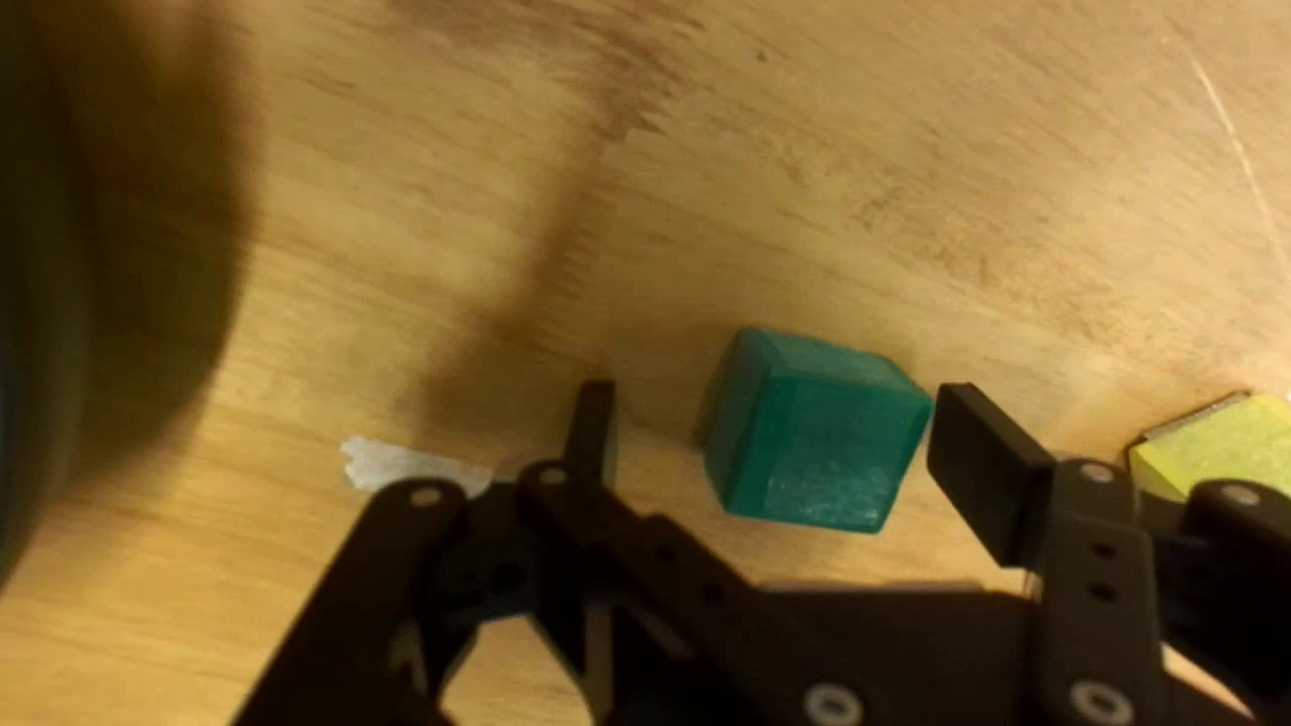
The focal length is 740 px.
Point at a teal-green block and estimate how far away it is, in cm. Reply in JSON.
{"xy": [822, 411], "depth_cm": 14.5}
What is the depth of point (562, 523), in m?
0.105
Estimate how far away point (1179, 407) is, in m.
0.179
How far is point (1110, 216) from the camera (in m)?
0.157
